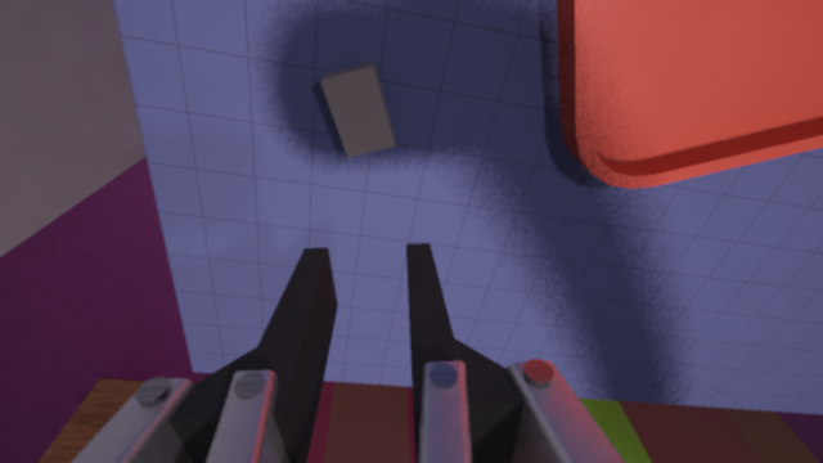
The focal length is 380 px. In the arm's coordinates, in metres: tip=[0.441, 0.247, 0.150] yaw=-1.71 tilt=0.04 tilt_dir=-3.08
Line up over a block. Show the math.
Block: pixel (359, 108)
Where the gripper would land: (379, 153)
Offset right in the picture ≈ -0.007 m
Offset up in the picture ≈ 0.025 m
Picture right, in the arm's axes = (cos(yaw), sin(yaw)) = (cos(-1.71), sin(-1.71)) = (-0.139, -0.990)
Picture up, in the arm's axes = (-sin(yaw), cos(yaw)) = (0.990, -0.139)
Move = offset right × picture right + offset up × picture up = -0.007 × (-0.139, -0.990) + 0.025 × (0.990, -0.139) = (0.026, 0.003) m
New position = tip + move = (0.441, 0.247) + (0.026, 0.003) = (0.467, 0.250) m
Distance to move = √(0.026² + 0.003²) = 0.026 m
Lined up before the move (within 0.02 m)? 0.026 ≥ 0.02, so no
